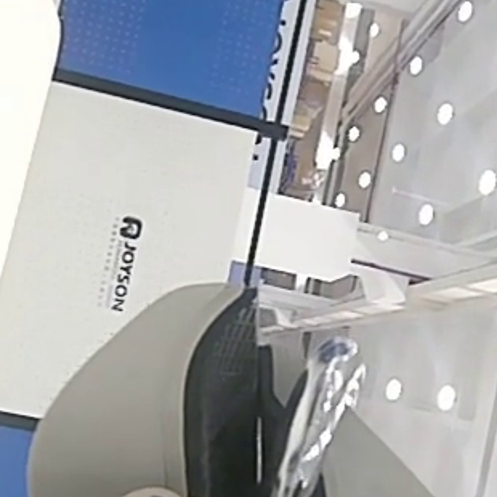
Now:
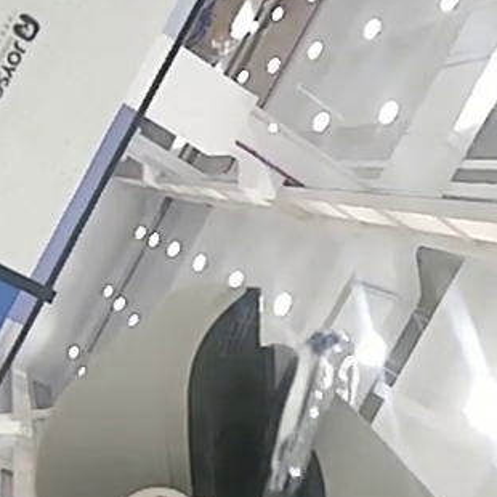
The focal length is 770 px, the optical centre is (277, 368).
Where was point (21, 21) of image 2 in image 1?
[125, 224]
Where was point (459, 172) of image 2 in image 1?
out of view
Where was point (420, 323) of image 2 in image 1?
out of view
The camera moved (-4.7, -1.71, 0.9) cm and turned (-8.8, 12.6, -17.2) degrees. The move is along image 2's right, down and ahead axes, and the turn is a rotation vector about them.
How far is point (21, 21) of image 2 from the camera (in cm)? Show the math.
Match in image 1: (125, 224)
Lens distortion: too large to triangulate
Estimated depth ≈ 300.5 cm
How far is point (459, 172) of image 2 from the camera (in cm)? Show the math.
Match in image 1: out of view, so can't triangulate
Estimated depth ≈ 874.0 cm
